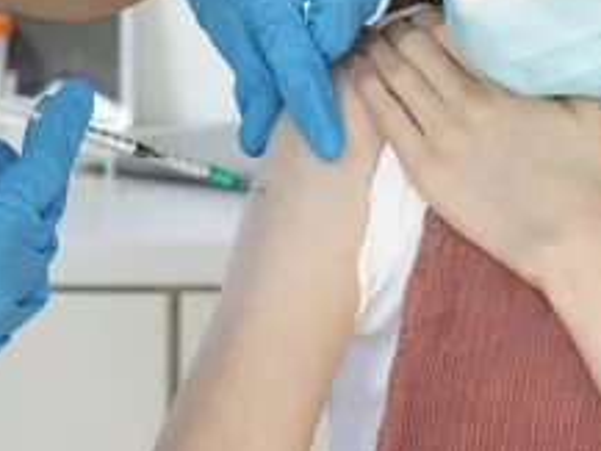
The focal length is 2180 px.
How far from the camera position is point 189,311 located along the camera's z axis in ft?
6.96

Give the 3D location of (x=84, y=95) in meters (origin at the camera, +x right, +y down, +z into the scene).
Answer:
(-0.14, -0.08, 1.41)

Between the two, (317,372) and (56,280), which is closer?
(317,372)

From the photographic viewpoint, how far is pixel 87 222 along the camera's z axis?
2.16m

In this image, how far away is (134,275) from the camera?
2.08 m

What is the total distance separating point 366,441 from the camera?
4.51ft

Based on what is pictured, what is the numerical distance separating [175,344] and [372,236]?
82 centimetres

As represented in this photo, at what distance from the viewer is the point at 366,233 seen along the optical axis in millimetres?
1350

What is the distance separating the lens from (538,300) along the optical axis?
4.36 ft

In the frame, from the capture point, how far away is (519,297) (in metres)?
1.33

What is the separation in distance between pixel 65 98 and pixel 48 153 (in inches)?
2.2

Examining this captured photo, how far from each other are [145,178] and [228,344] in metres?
1.11

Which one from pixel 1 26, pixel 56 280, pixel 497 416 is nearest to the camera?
pixel 497 416

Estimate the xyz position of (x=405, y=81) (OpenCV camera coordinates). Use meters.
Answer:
(0.07, -0.09, 1.37)

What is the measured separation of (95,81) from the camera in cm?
266

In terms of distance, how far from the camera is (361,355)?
1.38 m

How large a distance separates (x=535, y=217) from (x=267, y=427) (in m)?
0.20

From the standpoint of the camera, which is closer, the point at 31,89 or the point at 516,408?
the point at 516,408

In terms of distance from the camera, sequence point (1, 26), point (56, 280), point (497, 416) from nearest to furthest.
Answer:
point (497, 416) → point (56, 280) → point (1, 26)

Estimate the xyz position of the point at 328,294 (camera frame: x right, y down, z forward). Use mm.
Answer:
(17, 42, 1328)

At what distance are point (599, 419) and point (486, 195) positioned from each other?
0.49 feet

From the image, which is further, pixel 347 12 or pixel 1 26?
pixel 1 26

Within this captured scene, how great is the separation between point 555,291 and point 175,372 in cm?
93
